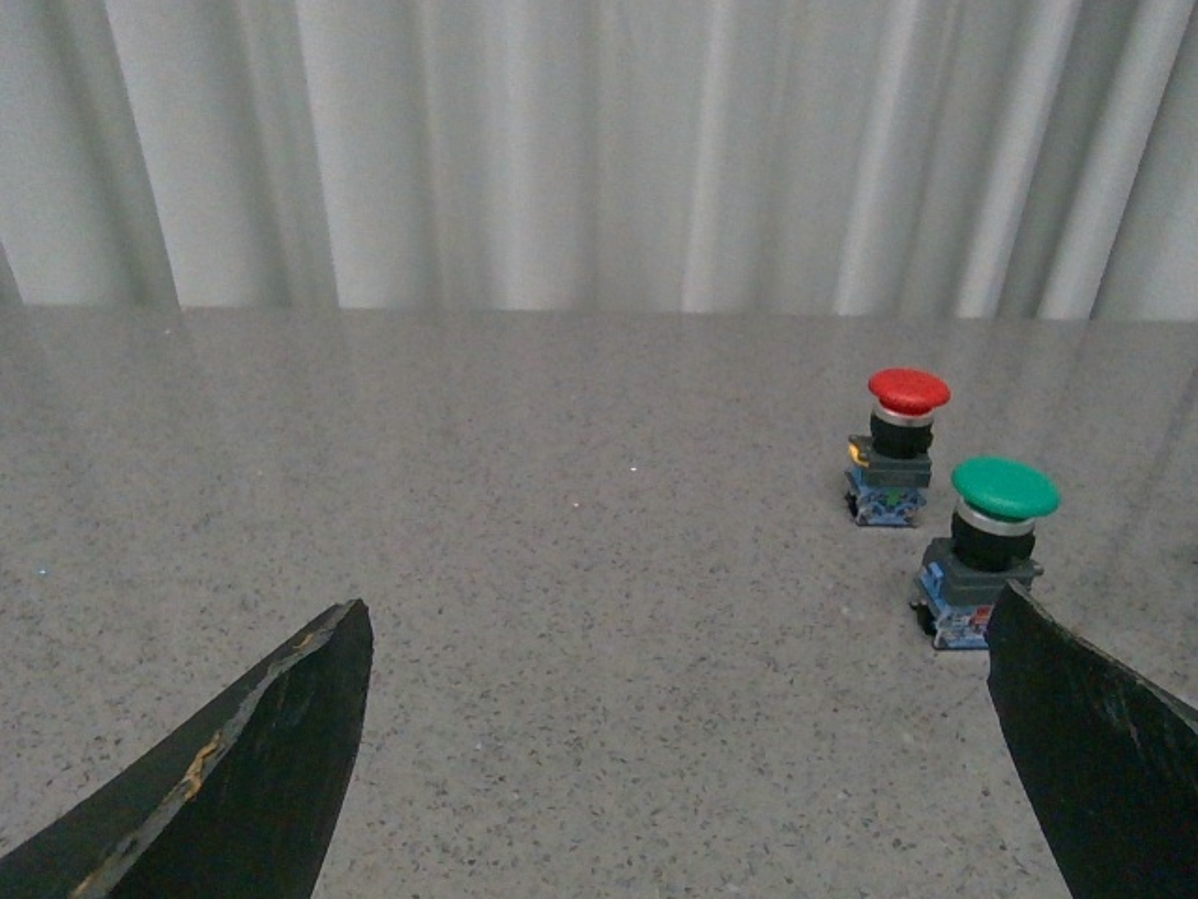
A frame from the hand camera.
> If I pad the canvas so the green button at x=1004, y=487 ends up centred, which side needs the extra padding, right or left?
Right
> To slip past the red-capped button at x=908, y=392 without contact, should the gripper travel along the left or right part of the frame?
Left
